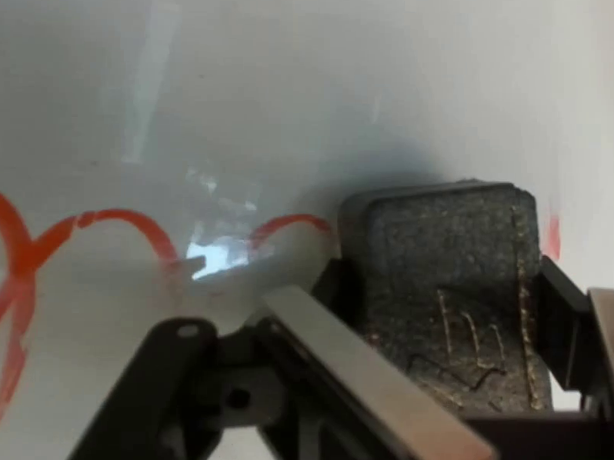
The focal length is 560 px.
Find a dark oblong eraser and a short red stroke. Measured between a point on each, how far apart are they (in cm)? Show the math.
Dark oblong eraser: pixel (441, 239), depth ~ 13.6 cm
Short red stroke: pixel (31, 251), depth ~ 12.6 cm
Gap across the image ~ 9.3 cm
Depth gap = 13.6 - 12.6 = 1.0 cm
Total distance = sqrt(gap across the image**2 + depth gap**2) = sqrt(9.3**2 + 1.0**2) = 9.4 cm
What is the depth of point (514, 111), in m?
0.185
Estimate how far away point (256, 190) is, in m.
0.148
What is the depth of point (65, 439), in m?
0.132
